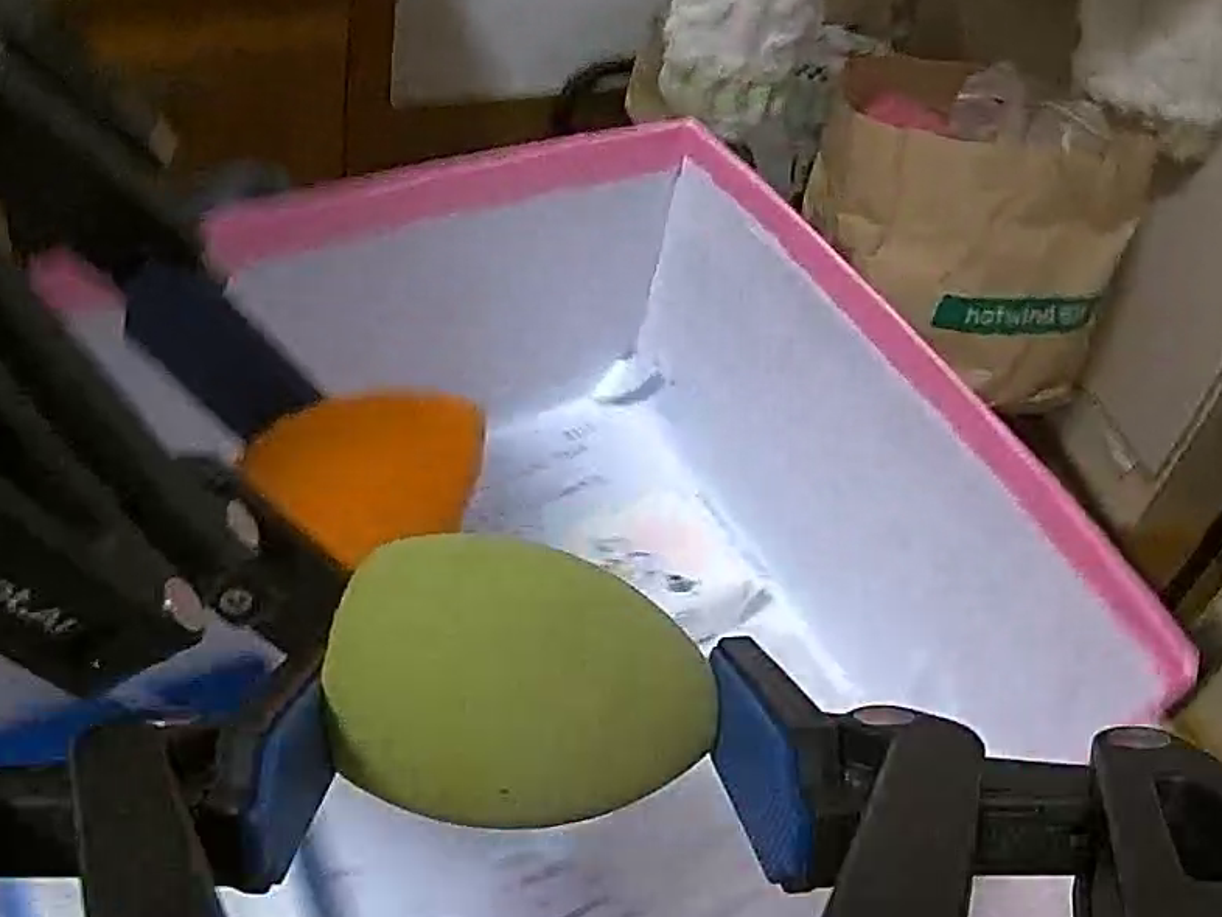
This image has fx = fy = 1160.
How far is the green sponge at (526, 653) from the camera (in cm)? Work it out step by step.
True size ≈ 3.5 cm
Edges: (498, 827), (544, 548)
Apparent size = √((544 − 498)² + (827 − 548)²) = 283 px
Depth = focal length × true size / apparent size = 1160 × 3.5 / 283 = 14.3 cm
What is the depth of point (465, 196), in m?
0.303
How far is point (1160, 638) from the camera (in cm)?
21.5
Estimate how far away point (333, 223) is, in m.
0.287
